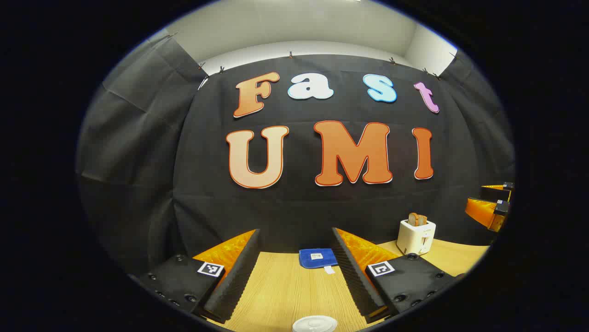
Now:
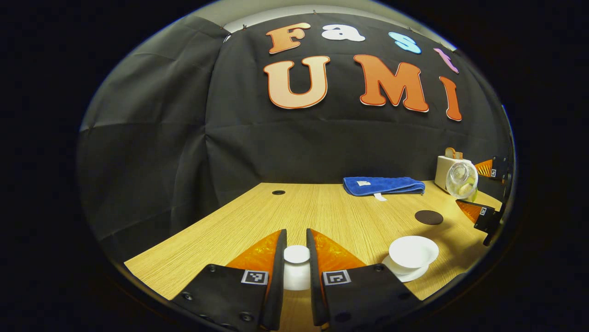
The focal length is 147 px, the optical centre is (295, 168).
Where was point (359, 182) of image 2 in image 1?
[312, 255]
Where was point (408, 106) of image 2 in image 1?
[368, 180]
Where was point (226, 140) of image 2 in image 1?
[191, 208]
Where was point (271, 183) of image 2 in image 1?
hidden
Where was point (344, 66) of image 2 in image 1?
[303, 138]
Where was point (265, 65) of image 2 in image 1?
[228, 133]
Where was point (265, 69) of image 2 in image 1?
[227, 137]
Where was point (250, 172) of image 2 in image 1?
[214, 237]
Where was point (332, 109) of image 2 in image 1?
[288, 190]
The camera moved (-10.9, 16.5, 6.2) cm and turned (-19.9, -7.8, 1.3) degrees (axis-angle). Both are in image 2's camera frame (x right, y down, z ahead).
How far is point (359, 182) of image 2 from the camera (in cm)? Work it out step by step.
Same point in image 1: (312, 255)
Lens distortion: too large to triangulate
Depth ≈ 59.7 cm
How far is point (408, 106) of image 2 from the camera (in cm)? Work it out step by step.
Same point in image 1: (368, 180)
Lens distortion: too large to triangulate
Depth ≈ 45.0 cm
